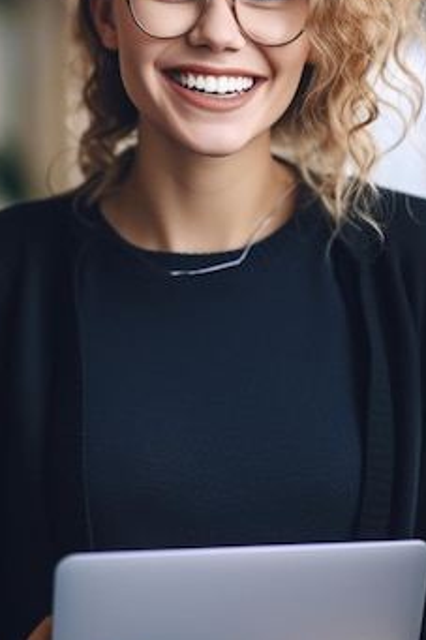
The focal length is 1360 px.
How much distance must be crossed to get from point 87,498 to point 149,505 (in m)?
0.06

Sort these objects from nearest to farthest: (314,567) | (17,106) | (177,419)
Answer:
(314,567)
(177,419)
(17,106)

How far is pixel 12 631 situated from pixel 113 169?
1.61 ft

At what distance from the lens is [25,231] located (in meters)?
1.41

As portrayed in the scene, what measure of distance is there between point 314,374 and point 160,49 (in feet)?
1.16

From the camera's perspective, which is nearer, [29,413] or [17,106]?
[29,413]

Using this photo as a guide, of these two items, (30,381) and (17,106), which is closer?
(30,381)

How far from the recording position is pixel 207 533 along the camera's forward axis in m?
1.30

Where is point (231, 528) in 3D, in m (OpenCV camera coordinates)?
(0.02, 0.20, 1.30)

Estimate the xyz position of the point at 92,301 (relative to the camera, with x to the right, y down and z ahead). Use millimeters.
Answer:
(-122, -19, 1379)

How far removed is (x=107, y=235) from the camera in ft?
4.65

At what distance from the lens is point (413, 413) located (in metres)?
1.33

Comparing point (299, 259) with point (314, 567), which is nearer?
point (314, 567)

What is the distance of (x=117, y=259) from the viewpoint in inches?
55.2

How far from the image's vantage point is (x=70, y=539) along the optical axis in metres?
1.29

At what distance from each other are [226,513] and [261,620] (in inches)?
7.2

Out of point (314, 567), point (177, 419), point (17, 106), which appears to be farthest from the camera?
point (17, 106)

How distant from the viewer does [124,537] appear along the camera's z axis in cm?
129

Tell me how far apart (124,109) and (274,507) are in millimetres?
481

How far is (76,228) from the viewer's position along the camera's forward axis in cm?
141

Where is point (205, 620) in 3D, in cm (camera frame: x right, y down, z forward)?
(-1, 25, 113)

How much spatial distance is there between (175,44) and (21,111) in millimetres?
6880

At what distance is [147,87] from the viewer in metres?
1.29
